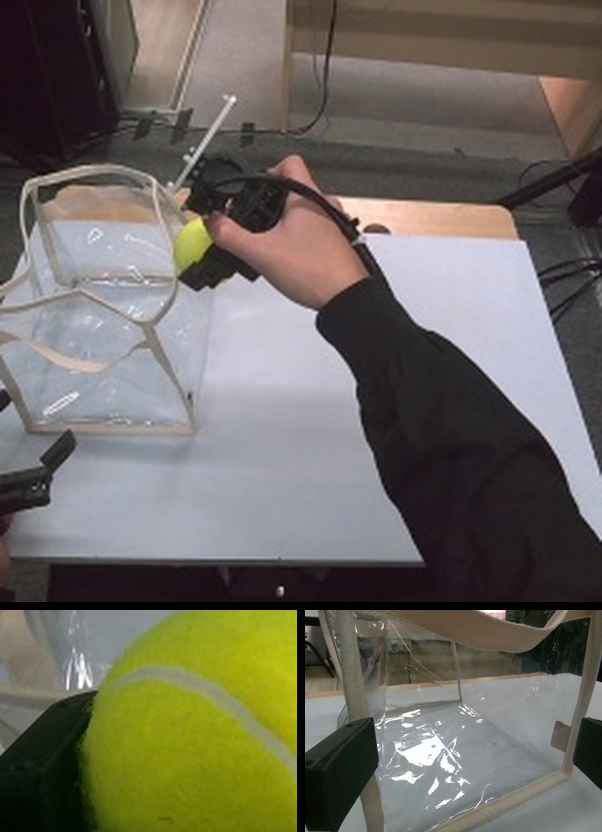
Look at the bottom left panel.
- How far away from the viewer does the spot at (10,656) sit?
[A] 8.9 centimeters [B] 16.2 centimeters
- [B]
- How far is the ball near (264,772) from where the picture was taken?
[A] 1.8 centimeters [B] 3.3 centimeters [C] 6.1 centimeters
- [C]
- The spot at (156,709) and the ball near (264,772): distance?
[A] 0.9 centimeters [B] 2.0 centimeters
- [B]
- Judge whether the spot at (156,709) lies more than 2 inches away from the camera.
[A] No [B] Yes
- [B]
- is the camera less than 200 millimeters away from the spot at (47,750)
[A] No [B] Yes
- [B]
